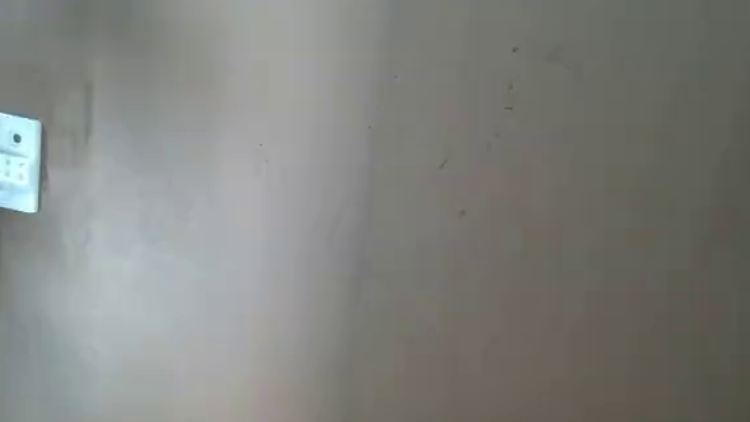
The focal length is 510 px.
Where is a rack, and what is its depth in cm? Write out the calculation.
Location: (8, 157)
Opposite edges: (9, 114), (9, 209)
Size in the image = 209 - 114 = 95 px
Real size ≈ 10.0 cm
Depth = focal length · real size / size in the image = 510 · 10.0 / 95 = 53.7 cm
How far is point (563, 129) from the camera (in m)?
0.526
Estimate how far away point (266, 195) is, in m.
0.547
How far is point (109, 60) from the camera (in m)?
0.517
